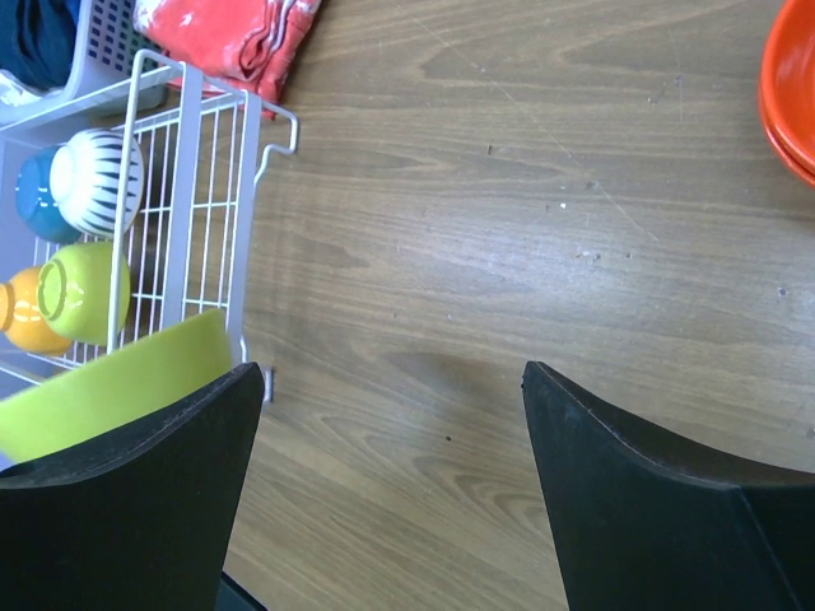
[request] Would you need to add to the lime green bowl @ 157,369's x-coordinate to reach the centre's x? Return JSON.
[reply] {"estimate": "yes"}
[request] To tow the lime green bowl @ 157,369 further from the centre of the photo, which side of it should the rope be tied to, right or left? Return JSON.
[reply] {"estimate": "left"}
